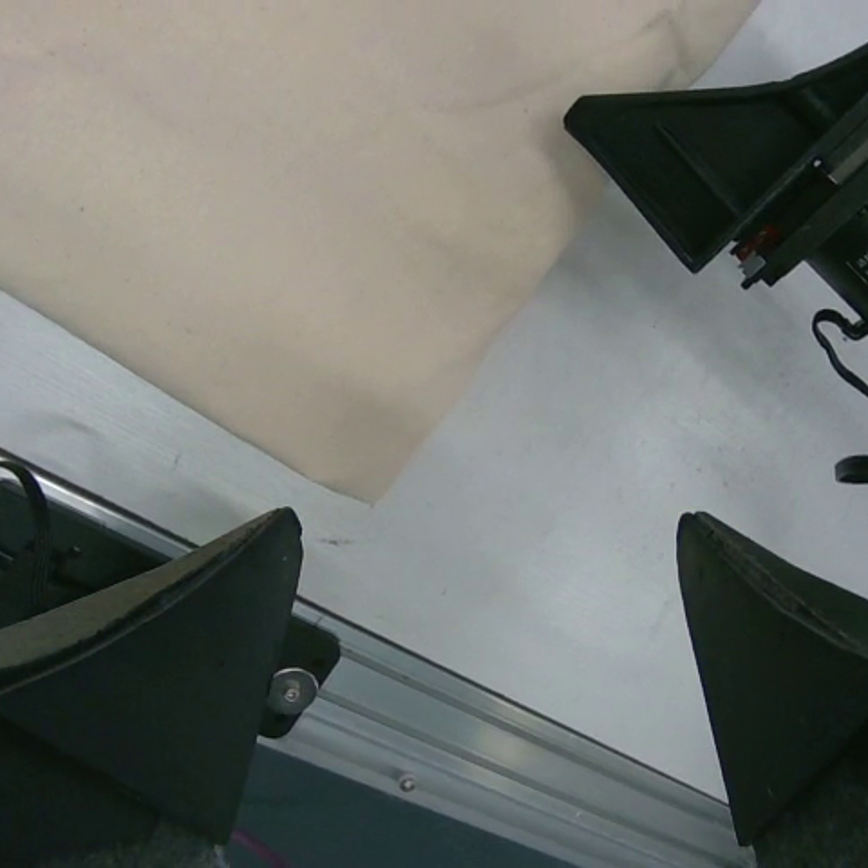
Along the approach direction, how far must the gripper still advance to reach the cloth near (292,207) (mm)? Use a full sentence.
To be level with the cloth near (292,207), the gripper must still advance 164 mm.
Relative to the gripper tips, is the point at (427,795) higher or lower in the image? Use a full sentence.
The point at (427,795) is lower in the image.
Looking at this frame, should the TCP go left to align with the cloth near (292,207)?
yes
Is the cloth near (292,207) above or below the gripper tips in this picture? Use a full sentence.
In the picture, the cloth near (292,207) is above the gripper tips.
